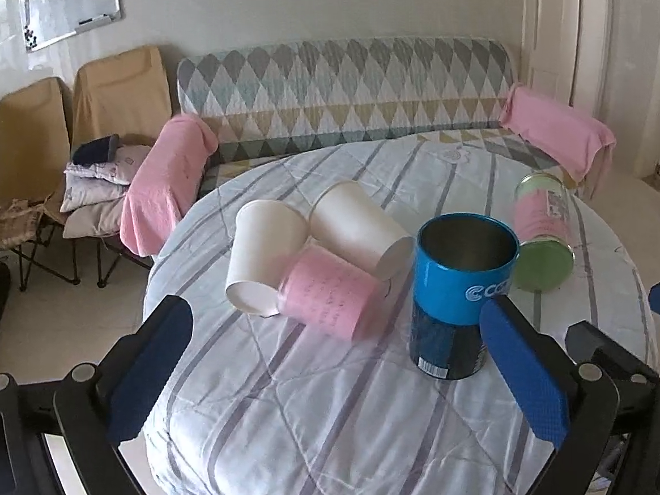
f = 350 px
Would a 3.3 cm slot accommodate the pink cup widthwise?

no

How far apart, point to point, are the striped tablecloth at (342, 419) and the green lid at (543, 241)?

21.2 cm

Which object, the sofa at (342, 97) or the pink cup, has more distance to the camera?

the sofa

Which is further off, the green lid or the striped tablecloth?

the green lid

